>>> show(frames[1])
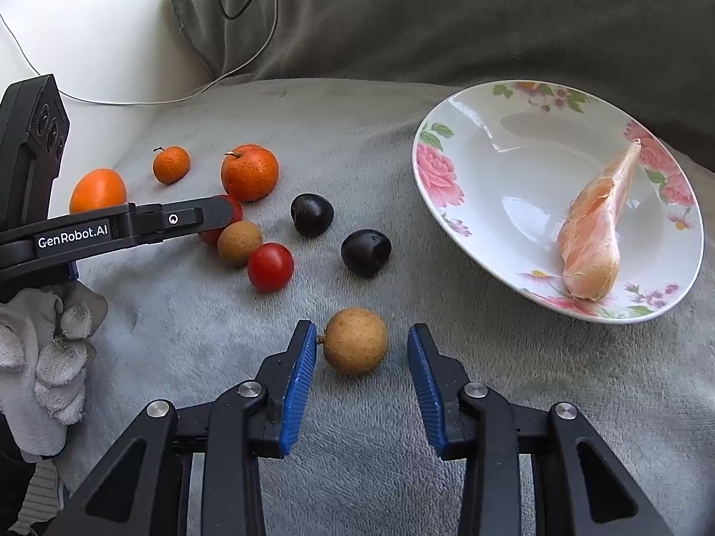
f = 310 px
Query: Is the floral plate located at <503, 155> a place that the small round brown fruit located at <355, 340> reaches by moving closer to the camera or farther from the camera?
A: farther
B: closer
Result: A
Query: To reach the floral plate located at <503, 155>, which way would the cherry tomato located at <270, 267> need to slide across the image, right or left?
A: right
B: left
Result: A
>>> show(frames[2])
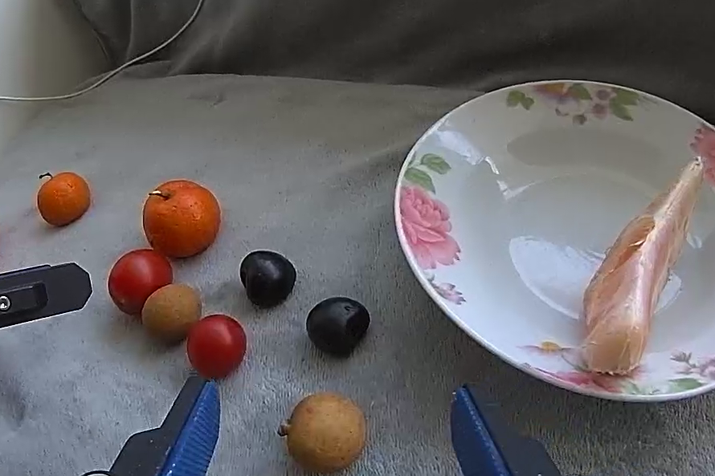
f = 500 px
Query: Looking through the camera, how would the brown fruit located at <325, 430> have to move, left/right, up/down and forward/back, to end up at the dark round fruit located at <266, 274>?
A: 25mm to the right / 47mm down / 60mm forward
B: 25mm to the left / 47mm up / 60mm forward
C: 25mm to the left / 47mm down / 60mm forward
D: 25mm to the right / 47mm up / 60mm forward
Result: B
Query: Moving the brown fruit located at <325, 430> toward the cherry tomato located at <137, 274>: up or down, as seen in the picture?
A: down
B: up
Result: B
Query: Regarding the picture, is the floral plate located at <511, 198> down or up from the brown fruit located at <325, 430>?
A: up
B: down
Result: A
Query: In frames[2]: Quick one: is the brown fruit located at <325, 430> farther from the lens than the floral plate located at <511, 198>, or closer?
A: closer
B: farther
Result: A
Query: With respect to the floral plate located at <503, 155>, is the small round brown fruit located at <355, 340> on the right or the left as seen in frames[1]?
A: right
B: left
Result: B
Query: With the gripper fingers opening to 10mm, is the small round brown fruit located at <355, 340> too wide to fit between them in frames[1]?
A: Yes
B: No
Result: A
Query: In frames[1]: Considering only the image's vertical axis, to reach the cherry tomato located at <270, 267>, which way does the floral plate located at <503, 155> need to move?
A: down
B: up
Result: A
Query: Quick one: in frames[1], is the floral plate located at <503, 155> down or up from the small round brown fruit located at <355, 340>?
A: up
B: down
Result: A
